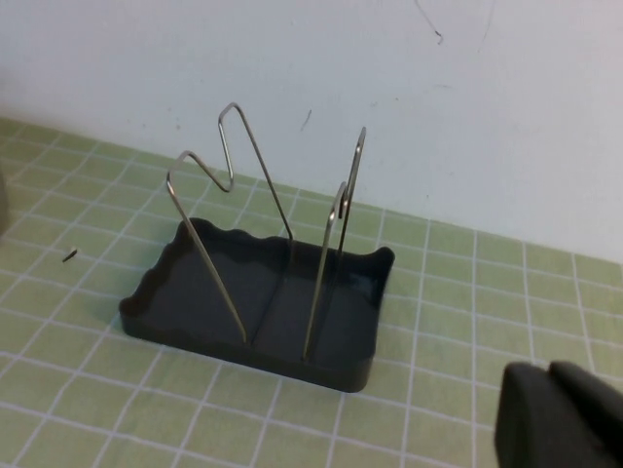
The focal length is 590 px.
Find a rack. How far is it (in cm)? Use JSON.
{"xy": [263, 303], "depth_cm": 50.8}
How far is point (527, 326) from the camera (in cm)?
52.0
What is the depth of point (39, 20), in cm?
63.6
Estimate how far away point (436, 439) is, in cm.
41.9
